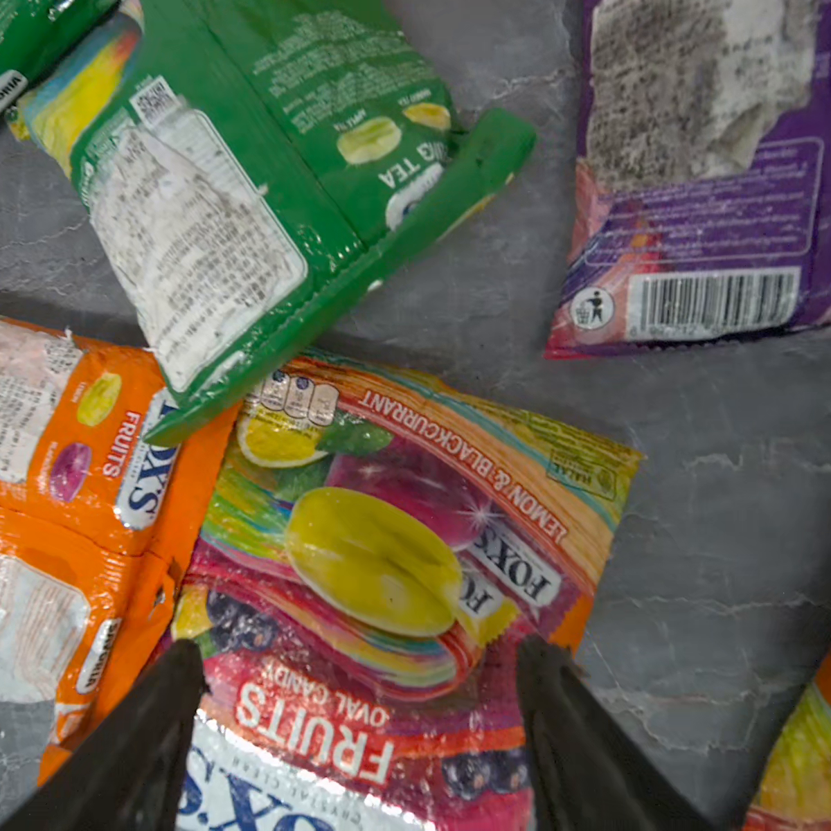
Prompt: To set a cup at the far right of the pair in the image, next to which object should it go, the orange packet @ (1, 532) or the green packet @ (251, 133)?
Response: The green packet

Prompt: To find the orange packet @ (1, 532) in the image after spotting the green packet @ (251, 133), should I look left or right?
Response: Left

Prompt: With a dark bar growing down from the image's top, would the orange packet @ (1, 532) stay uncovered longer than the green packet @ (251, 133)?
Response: Yes

